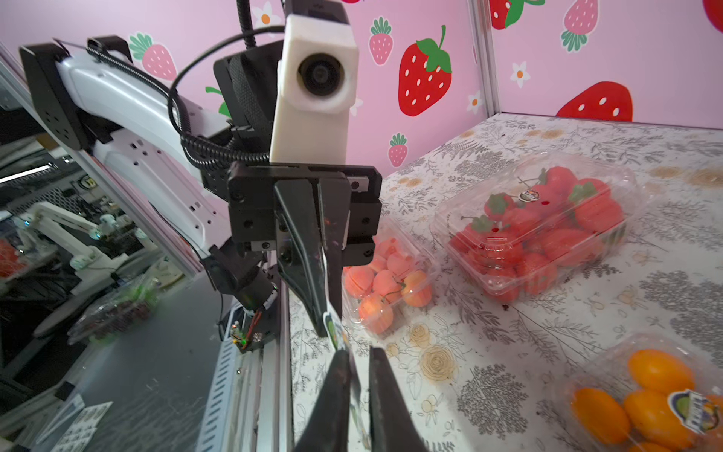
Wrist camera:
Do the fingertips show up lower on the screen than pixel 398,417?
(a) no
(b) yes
(a) no
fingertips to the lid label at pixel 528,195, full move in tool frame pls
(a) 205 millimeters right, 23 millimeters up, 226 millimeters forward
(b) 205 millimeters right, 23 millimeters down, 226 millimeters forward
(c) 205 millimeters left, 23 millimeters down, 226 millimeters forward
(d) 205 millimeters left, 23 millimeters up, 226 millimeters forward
(b) 205 millimeters right, 23 millimeters down, 226 millimeters forward
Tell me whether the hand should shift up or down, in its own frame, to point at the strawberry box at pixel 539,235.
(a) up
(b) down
(b) down
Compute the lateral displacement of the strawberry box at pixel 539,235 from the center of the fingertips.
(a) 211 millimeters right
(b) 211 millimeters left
(a) 211 millimeters right
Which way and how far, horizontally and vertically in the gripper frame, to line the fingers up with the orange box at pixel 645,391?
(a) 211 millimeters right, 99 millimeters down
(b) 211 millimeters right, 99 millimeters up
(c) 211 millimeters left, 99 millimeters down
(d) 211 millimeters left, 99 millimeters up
(a) 211 millimeters right, 99 millimeters down
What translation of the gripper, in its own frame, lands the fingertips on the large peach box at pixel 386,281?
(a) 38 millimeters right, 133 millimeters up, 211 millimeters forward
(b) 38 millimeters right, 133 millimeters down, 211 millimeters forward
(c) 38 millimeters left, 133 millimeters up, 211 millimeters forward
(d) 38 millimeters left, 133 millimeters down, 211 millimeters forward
(b) 38 millimeters right, 133 millimeters down, 211 millimeters forward
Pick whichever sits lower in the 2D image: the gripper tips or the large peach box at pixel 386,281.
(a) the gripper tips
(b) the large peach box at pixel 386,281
(a) the gripper tips
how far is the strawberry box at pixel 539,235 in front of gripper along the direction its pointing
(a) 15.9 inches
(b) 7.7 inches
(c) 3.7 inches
(b) 7.7 inches
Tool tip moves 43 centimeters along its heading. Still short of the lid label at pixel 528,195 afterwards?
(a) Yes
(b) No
(b) No
